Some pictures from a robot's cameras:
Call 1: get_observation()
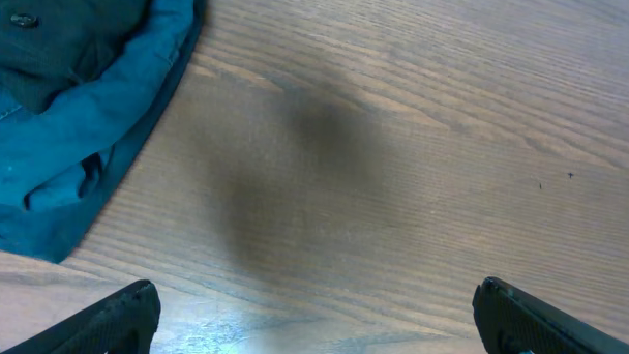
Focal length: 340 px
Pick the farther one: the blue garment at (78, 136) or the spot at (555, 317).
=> The blue garment at (78, 136).
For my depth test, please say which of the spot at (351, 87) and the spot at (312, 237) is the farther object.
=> The spot at (351, 87).
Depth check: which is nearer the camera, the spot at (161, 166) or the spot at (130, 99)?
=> The spot at (130, 99).
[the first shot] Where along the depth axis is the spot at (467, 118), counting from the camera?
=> 32.6 centimetres.
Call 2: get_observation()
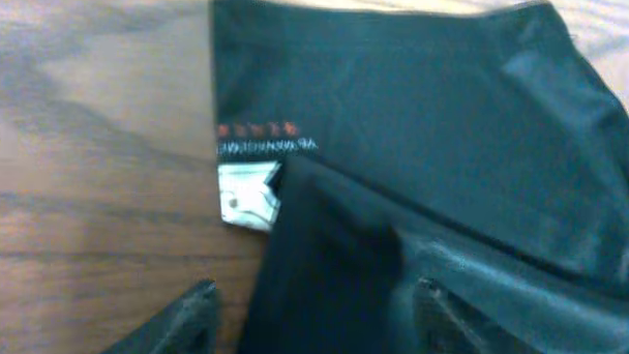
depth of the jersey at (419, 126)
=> 13.5 centimetres.
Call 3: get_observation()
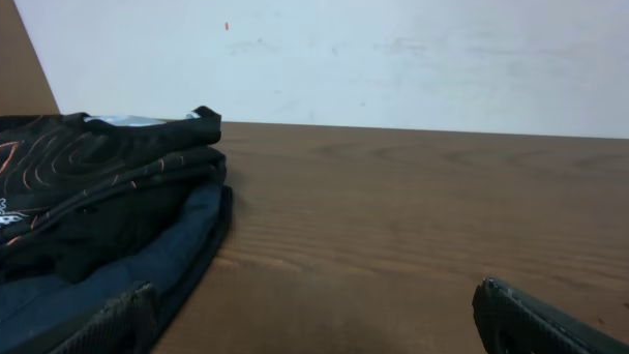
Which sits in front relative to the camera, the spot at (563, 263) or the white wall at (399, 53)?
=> The spot at (563, 263).
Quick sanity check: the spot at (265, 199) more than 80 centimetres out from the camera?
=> No.
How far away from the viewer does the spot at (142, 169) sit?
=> 26.5 centimetres.
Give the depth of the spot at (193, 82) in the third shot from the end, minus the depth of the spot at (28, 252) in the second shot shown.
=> 20.1 centimetres.
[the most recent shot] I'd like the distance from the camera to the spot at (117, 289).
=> 22.2 centimetres.
